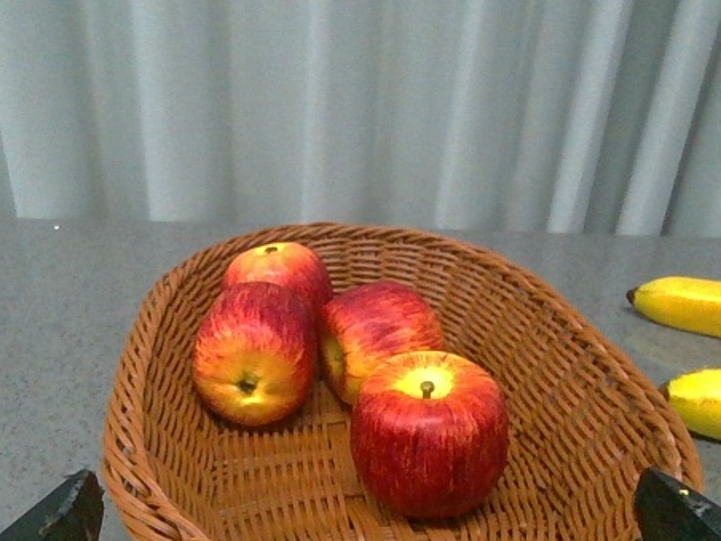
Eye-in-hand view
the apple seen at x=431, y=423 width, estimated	64 mm
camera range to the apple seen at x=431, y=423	245 mm
